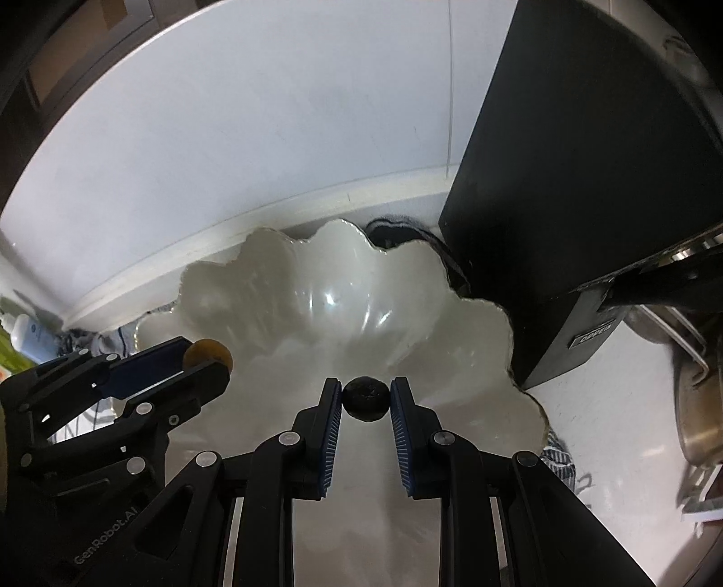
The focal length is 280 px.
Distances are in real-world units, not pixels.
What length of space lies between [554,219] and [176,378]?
168 mm

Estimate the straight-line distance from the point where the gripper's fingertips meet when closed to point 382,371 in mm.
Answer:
63

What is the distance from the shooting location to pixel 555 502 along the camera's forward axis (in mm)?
47

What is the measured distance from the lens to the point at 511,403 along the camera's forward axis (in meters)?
0.126

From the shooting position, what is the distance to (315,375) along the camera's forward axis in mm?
200

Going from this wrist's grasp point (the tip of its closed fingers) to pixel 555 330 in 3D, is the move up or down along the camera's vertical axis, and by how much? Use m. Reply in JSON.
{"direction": "up", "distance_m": 0.027}

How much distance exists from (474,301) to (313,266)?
0.371ft

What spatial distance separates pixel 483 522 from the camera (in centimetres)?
4.5

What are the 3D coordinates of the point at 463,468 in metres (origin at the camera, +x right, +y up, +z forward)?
(0.027, -0.043, 0.065)

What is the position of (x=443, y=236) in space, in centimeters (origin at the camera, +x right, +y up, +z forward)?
(6.9, 6.7, 23.7)

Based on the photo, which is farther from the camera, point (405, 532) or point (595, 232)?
point (405, 532)

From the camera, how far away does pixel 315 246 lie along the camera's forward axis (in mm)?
191

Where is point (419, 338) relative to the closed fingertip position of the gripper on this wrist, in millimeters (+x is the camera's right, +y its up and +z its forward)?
(34, 18, 49)

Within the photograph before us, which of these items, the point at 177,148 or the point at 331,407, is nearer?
the point at 331,407

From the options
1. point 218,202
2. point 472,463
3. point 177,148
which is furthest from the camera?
point 218,202

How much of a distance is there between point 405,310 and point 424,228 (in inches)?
3.41

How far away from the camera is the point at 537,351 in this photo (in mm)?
135

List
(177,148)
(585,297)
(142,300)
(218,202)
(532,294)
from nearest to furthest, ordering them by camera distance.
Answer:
(585,297)
(532,294)
(177,148)
(218,202)
(142,300)

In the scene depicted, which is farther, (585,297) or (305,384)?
(305,384)

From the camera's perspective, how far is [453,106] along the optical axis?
0.173 m

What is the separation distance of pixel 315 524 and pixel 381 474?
6.1cm

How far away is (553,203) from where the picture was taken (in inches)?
3.40

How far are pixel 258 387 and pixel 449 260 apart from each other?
181 millimetres

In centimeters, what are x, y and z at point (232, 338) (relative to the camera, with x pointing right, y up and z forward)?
(-10.8, -2.3, 20.7)

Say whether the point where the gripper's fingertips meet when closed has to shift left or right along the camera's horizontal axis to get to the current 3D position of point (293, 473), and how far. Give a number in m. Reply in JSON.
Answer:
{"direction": "left", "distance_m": 0.022}

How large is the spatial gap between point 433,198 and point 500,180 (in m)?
0.122

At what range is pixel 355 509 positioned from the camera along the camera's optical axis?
15.2 centimetres
